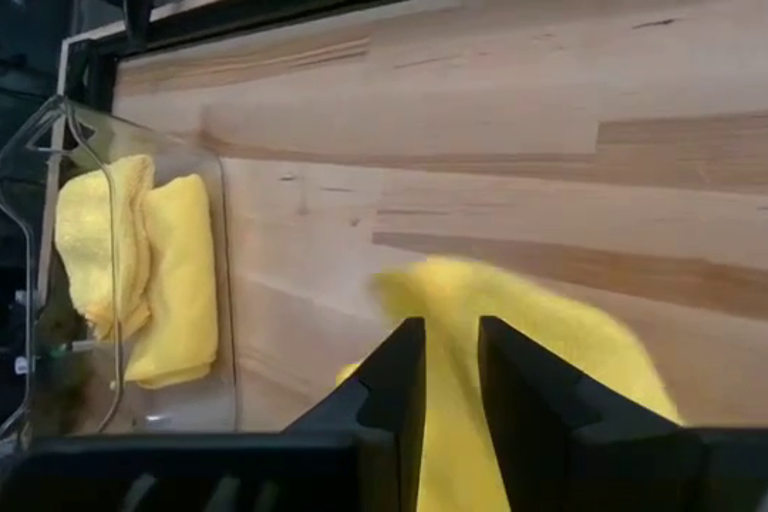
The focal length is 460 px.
the yellow towel near (88, 212) lateral side: Left.
